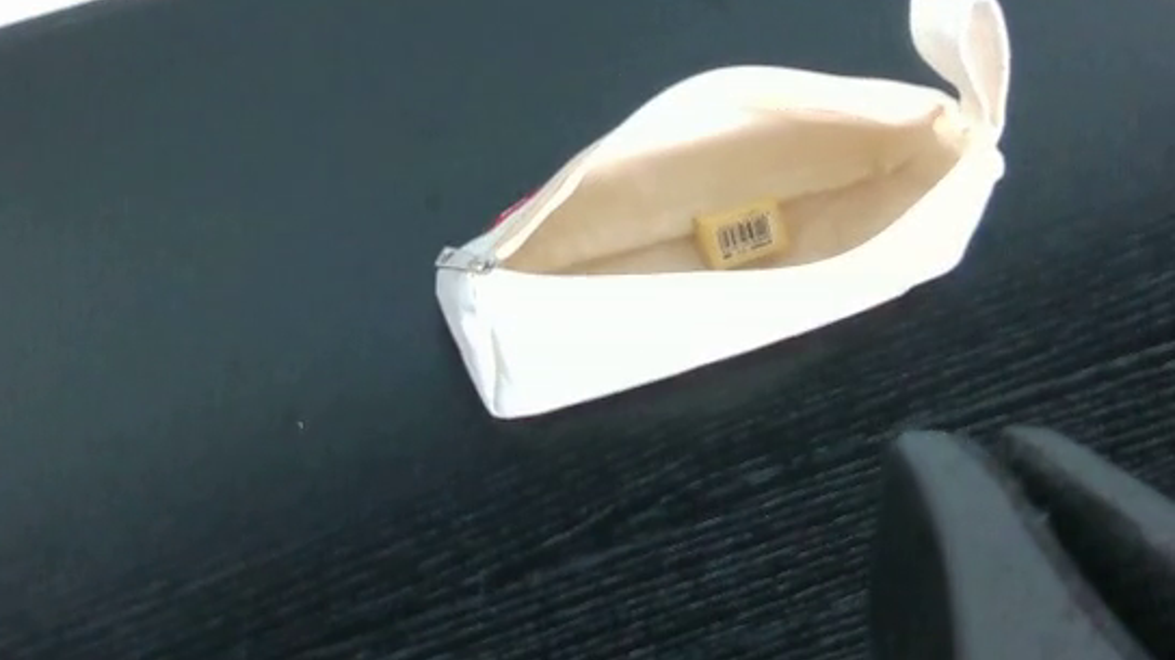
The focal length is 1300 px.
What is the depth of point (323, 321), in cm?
52.8
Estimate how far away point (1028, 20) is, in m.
0.577
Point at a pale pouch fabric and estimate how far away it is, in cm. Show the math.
Location: (851, 185)
Opposite edges: (688, 81), (794, 334)
Size in pixels = √((794 − 688)² + (334 − 81)²) = 274 px
Actual size ≈ 9.6 cm
Distance = focal length × actual size / size in pixels = 1300 × 9.6 / 274 = 45.5 cm
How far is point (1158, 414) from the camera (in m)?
0.509
